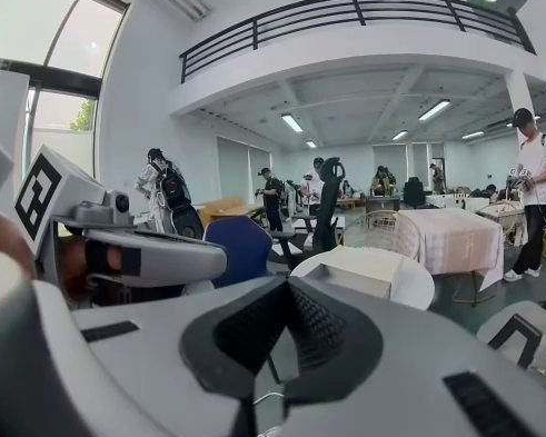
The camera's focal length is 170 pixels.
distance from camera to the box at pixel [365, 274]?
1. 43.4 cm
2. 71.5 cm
1. 43.4 cm
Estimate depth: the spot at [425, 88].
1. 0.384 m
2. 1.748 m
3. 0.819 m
2. 1.748 m
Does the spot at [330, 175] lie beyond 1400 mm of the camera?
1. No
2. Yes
1. No
